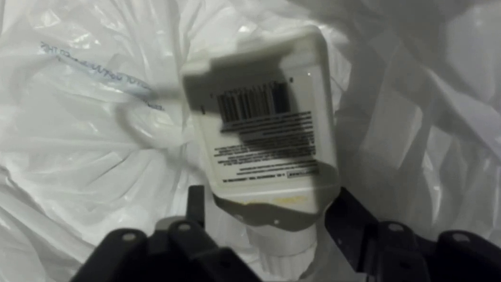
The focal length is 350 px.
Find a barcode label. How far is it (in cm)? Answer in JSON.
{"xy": [249, 102], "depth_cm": 12.8}
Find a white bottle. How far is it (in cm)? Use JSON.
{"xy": [257, 85], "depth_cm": 12.4}
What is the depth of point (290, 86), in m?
0.121
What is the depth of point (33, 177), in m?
0.216
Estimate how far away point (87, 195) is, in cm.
21.2
